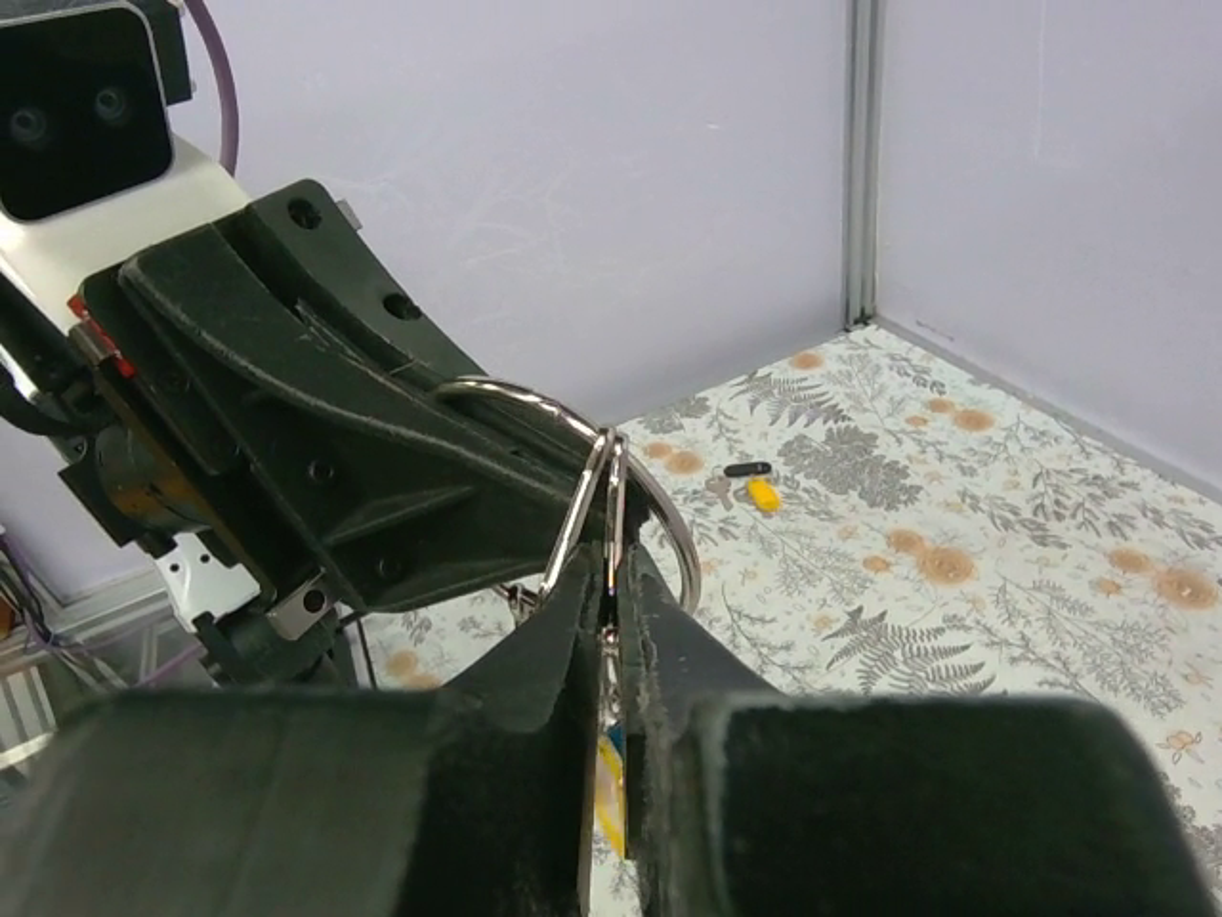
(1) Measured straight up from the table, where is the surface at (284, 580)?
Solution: About 36.3 cm.
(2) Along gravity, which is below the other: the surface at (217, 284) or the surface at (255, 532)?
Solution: The surface at (255, 532).
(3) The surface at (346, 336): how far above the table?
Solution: About 41.5 cm.
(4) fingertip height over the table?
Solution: About 38.2 cm.
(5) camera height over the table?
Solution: About 48.5 cm.
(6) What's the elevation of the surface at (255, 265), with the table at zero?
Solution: About 43.2 cm.
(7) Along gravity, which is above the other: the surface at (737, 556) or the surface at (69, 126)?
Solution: The surface at (69, 126).
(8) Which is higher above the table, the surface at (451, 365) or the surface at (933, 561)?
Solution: The surface at (451, 365).
